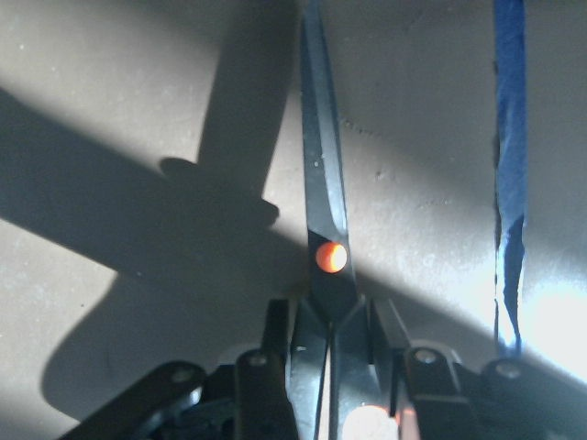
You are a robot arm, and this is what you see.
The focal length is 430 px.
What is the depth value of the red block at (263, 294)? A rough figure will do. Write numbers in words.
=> not found
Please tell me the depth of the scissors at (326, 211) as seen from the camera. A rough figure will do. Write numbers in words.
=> thirteen centimetres
